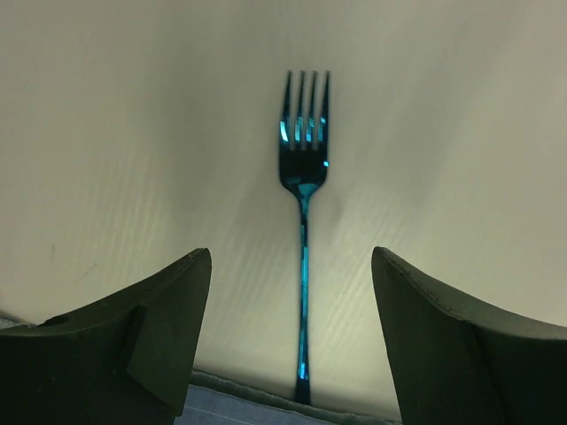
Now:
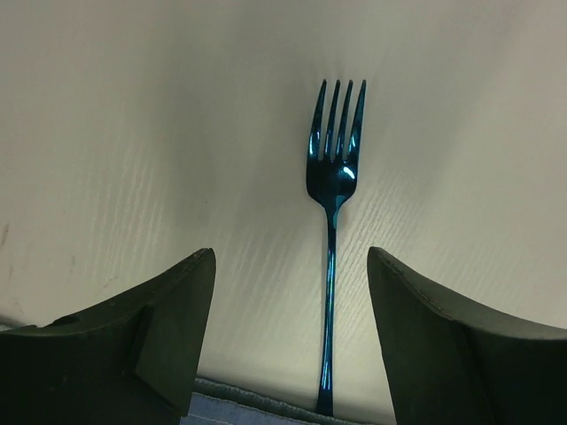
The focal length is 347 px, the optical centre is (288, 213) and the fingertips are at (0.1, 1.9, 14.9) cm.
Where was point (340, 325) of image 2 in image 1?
[315, 314]
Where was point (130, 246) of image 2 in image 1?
[118, 240]
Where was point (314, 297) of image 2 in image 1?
[288, 286]
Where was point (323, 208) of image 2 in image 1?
[295, 197]
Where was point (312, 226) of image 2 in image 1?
[284, 215]
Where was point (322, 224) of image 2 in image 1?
[294, 213]
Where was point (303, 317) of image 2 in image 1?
[278, 306]
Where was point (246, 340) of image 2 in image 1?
[224, 329]
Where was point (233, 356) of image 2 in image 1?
[212, 345]
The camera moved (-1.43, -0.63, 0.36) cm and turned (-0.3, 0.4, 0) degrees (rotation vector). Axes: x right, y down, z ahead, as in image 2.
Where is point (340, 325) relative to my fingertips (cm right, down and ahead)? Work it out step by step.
Match in image 1: (315, 314)
Lens distortion: small
With the camera's turn undone = (315, 314) rotated by (0.3, -0.4, 0) degrees = (313, 312)
Disparity in x = 313 - 340 = -27 px
Pixels from centre = 313 - 288 = 25 px
Depth = (focal length * move right - pixels from centre * move ahead) / disparity = (347 * (-1.43) - 25 * 0.36) / (-27) = (-496.21 - 9) / (-27) = -505.21 / (-27) = 18.7 cm
Right of the camera = (x - centre x) * depth / focal length = (340 - 288) * 18.7 / 347 = 2.8 cm
Down from the camera = (y - centre y) * depth / focal length = (325 - 213) * 18.7 / 347 = 6.0 cm
From the fingertips = (right, down, depth) - fingertips = (2.8, 6.0, 18.7) - (0.1, 1.9, 14.9) = (2.7, 4.1, 3.8) cm
Between the fingers? no
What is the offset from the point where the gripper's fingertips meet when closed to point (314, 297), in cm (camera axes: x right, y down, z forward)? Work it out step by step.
Match in image 1: (288, 286)
Lens distortion: small
With the camera's turn undone = (288, 286) rotated by (0.3, -0.4, 0) degrees = (286, 284)
Disparity in x = 286 - 314 = -28 px
Pixels from centre = 286 - 288 = -2 px
Depth = (focal length * move right - pixels from centre * move ahead) / disparity = (347 * (-1.43) - (-2) * 0.36) / (-28) = (-496.21 - (-0.72)) / (-28) = -495.49 / (-28) = 17.7 cm
Right of the camera = (x - centre x) * depth / focal length = (314 - 288) * 17.7 / 347 = 1.3 cm
Down from the camera = (y - centre y) * depth / focal length = (297 - 213) * 17.7 / 347 = 4.3 cm
From the fingertips = (right, down, depth) - fingertips = (1.3, 4.3, 17.7) - (0.1, 1.9, 14.9) = (1.2, 2.4, 2.8) cm
Between the fingers? no
